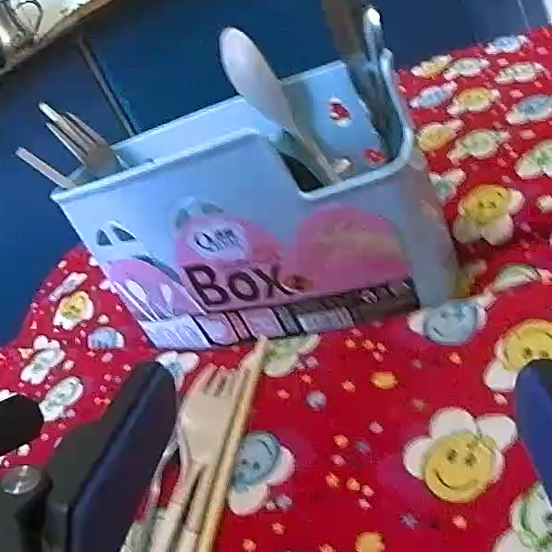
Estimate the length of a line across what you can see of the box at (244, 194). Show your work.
Physical span ~ 12.8 cm
Edges: (215, 106), (291, 334)
Apparent span = sqrt((291 - 215)**2 + (334 - 106)**2) = 240 px
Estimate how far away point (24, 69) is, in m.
0.693
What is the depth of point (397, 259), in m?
0.250
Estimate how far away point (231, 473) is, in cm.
21.2
